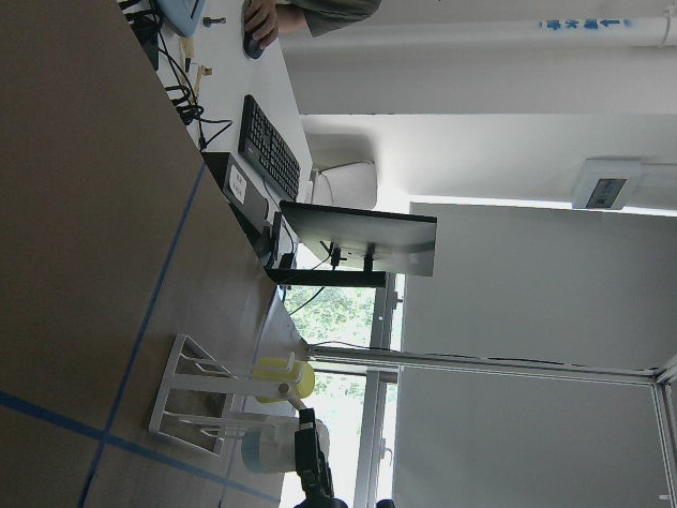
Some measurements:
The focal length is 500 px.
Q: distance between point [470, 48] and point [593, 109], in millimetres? 604 millimetres
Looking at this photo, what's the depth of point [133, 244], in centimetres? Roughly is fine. 58 centimetres
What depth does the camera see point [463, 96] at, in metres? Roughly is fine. 2.25 metres
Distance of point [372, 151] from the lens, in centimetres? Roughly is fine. 252 centimetres
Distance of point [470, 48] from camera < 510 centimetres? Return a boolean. true
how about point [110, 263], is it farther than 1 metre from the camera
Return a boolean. false
